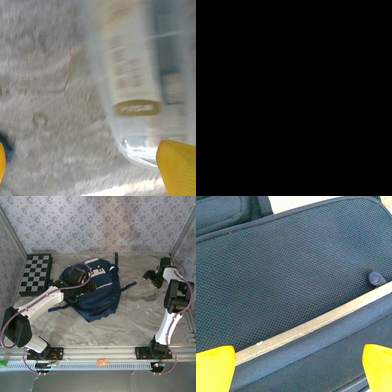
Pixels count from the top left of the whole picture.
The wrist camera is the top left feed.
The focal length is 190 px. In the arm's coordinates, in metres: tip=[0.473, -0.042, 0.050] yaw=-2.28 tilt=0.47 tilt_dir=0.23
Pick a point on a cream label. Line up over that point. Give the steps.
Cream label: at (142, 59)
Going straight down, the gripper lands at: (100, 126)
Error right in the image ~ 0.025 m
Error up in the image ~ 0.044 m
Image right, in the arm's axes = (cos(yaw), sin(yaw)) = (cos(-2.28), sin(-2.28)) = (-0.651, -0.759)
Image up, in the arm's axes = (-sin(yaw), cos(yaw)) = (0.759, -0.651)
Move = error right * image right + error up * image up = 0.025 * (-0.651, -0.759) + 0.044 * (0.759, -0.651) = (0.017, -0.048) m
New position = tip + move = (0.473, -0.042) + (0.017, -0.048) = (0.490, -0.090) m
Length of the move = sqrt(0.017**2 + (-0.048)**2) = 0.051 m
Lined up already (within 0.02 m)? 0.051 >= 0.02, so no
